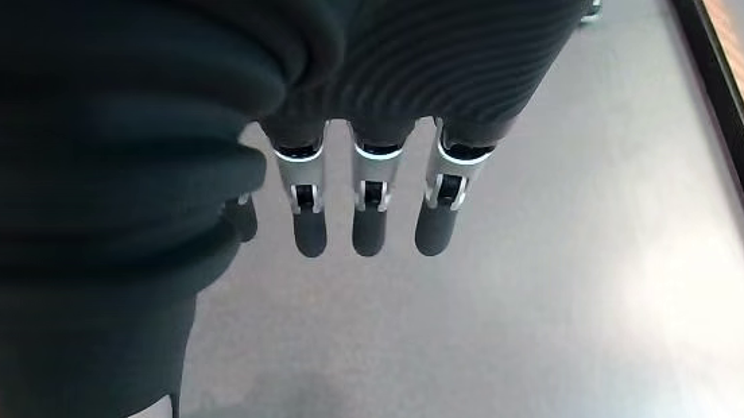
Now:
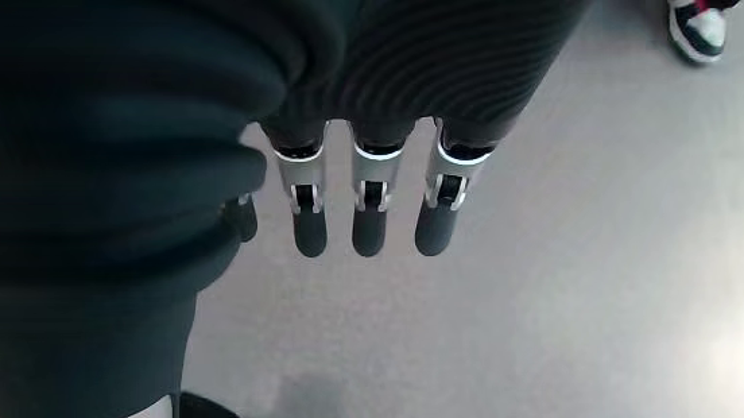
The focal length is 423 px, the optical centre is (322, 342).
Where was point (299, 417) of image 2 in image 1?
out of view
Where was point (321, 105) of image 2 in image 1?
on the gripper
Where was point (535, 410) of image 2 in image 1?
[478, 373]
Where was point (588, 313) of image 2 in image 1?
[512, 274]
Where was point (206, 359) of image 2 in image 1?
hidden
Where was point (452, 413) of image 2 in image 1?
[402, 390]
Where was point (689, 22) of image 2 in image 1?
out of view
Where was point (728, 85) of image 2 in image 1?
[610, 40]
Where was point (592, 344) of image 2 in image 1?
[520, 303]
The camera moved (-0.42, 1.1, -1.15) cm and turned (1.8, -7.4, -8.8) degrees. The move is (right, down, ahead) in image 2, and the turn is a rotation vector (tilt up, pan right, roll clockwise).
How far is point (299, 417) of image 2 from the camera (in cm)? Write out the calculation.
In image 1: out of view, so can't triangulate
Estimated depth ≈ 59.0 cm
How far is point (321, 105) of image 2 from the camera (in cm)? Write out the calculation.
In image 1: it moves with the camera, so can't triangulate
Estimated depth ≈ 8.9 cm
